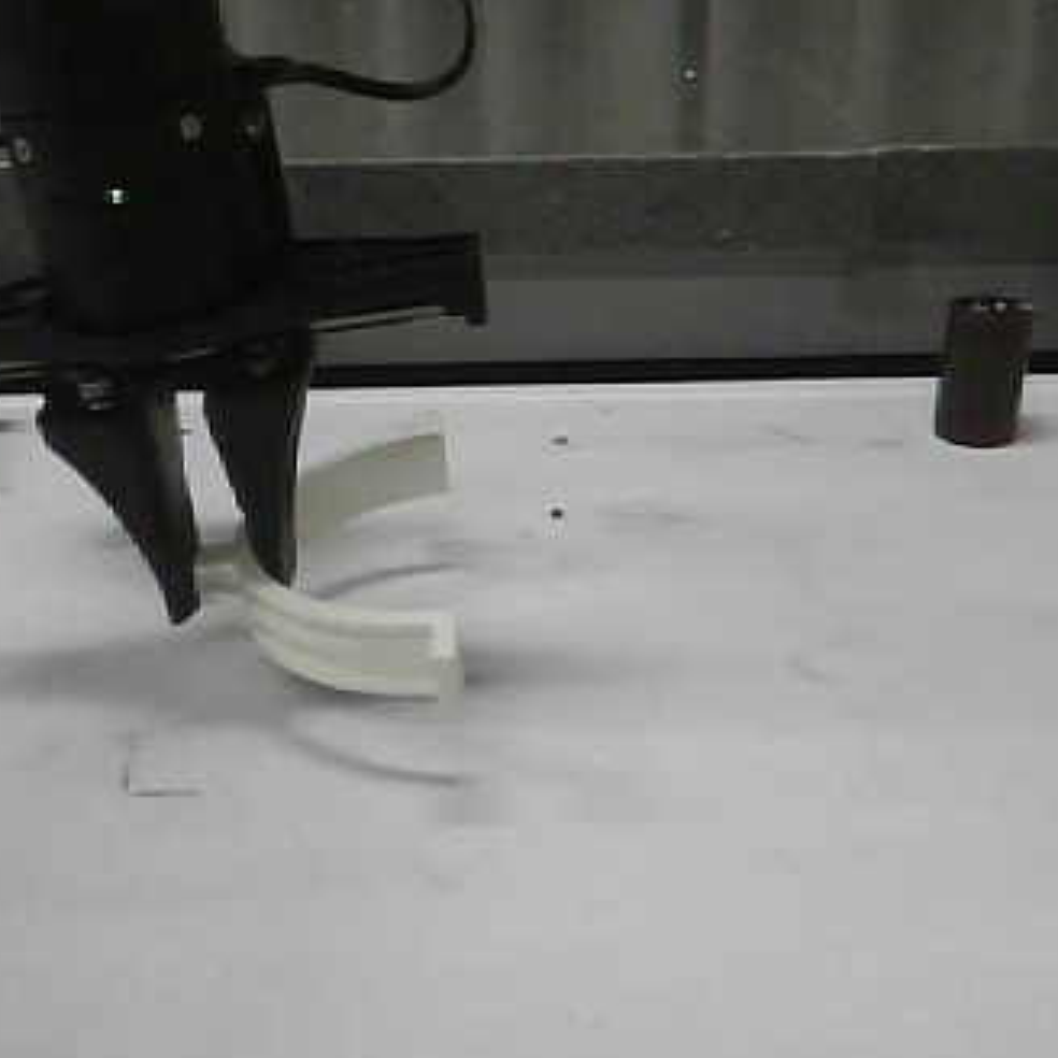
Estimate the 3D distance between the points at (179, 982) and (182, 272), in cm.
16.2
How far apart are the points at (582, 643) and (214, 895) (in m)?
0.148
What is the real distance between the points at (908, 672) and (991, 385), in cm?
17.0
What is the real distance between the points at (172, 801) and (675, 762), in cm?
12.9
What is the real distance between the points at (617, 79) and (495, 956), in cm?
101.4
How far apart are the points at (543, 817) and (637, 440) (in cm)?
24.4
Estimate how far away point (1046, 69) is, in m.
1.315
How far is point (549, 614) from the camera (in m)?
0.487
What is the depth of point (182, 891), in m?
0.368
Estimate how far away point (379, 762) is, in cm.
41.6
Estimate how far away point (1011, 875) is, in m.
0.369
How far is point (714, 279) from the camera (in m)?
0.651
